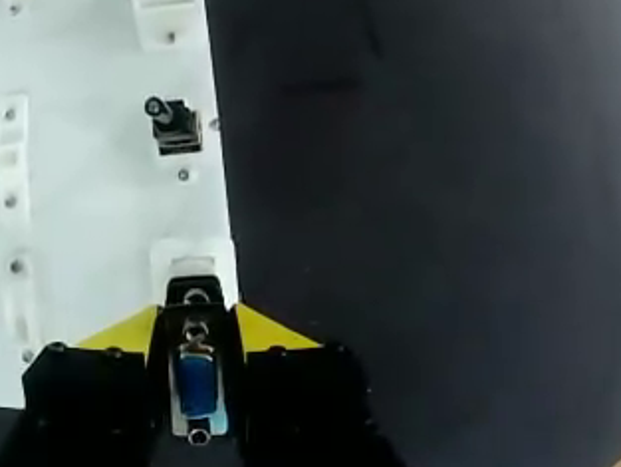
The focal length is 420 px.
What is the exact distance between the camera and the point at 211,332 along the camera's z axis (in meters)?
0.100

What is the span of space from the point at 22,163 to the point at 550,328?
304mm

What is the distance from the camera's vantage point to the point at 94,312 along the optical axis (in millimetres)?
161

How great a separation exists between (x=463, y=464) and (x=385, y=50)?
243mm

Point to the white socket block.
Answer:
(193,265)

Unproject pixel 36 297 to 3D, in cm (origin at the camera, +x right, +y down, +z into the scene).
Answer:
(-11.6, 3.2, 15.4)

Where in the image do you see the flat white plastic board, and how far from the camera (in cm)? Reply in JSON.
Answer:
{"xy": [98, 56], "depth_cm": 15.6}

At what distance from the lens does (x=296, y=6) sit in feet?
0.615

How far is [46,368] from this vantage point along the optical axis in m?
0.067

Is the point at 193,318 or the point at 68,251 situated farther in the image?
the point at 68,251

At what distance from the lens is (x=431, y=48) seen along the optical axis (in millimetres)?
207

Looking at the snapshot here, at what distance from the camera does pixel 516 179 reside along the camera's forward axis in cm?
22.2

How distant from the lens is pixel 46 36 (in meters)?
0.149

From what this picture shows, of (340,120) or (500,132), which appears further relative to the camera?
(500,132)

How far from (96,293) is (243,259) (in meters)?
0.066

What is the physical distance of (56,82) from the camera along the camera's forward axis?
0.152 metres

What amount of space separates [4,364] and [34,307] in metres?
0.035

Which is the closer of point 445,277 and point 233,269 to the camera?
point 233,269

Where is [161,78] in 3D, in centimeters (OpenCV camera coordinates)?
(-6.3, -6.6, 16.3)
